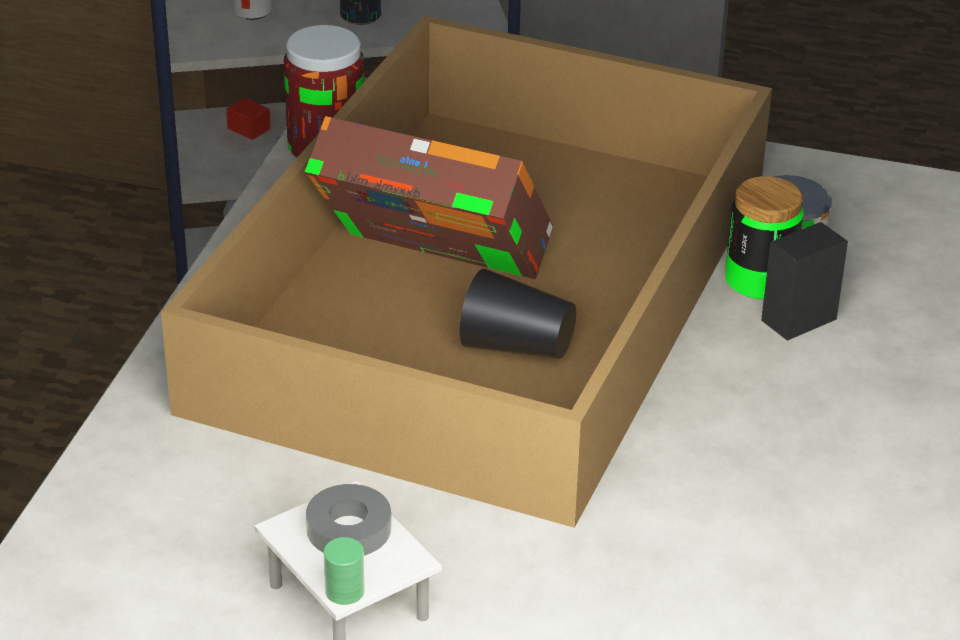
Roughly how far is the jar at (318, 79) from the cup at (515, 318) in the actual scene? I need it in metres.
Answer: 0.41
camera to the jar at (318, 79) distance pls
I need it in metres.
Answer: 2.24
I'd like the distance from the camera to the point at (405, 315). I need it in metres.
Answer: 2.09
Which sits further from the lens, the cylinder at (344, 571) or the point at (748, 87)?
Answer: point at (748, 87)
Distance from the point at (330, 573) to the point at (473, 133)? I need it in metres.
Answer: 0.82
